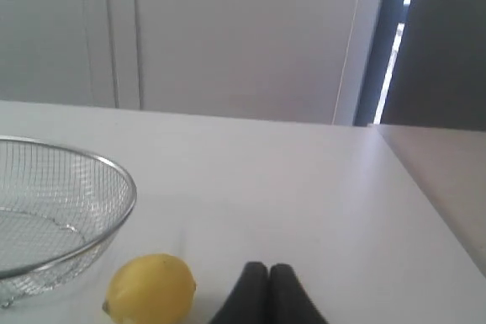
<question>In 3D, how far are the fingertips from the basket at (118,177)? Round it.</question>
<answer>around 31 cm</answer>
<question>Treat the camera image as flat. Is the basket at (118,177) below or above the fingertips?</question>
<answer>above</answer>
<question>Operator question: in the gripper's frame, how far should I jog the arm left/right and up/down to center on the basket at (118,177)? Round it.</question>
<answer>left 14 cm; down 6 cm</answer>
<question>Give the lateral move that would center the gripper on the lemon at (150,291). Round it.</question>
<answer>left 8 cm</answer>
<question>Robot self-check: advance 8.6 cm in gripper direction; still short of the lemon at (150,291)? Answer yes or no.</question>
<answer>yes</answer>
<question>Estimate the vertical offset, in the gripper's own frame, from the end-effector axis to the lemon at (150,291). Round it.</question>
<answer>down 10 cm</answer>
